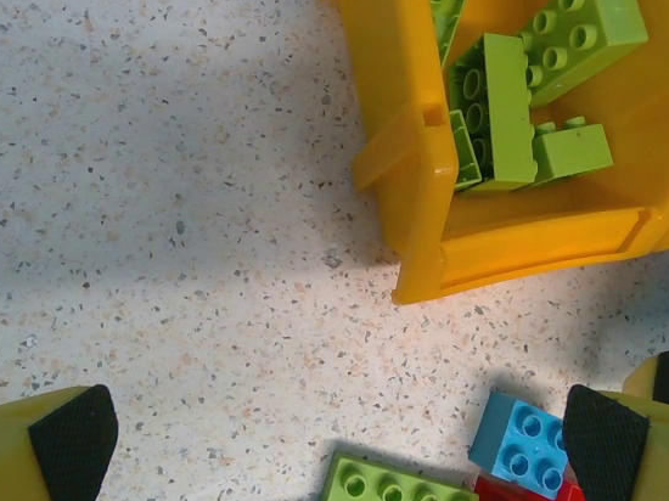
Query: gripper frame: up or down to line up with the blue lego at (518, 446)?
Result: down
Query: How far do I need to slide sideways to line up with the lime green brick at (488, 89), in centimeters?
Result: 6.0 centimeters right
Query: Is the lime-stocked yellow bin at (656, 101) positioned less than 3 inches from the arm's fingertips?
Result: no
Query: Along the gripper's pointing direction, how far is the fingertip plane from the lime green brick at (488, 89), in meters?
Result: 0.134 meters
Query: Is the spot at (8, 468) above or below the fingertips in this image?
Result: below
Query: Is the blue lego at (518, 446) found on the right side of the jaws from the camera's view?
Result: yes
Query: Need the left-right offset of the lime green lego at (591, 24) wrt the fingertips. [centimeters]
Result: 9.2 centimeters right
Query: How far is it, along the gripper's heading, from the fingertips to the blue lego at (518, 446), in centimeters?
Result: 6.6 centimeters
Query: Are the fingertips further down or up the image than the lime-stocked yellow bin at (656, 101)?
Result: down
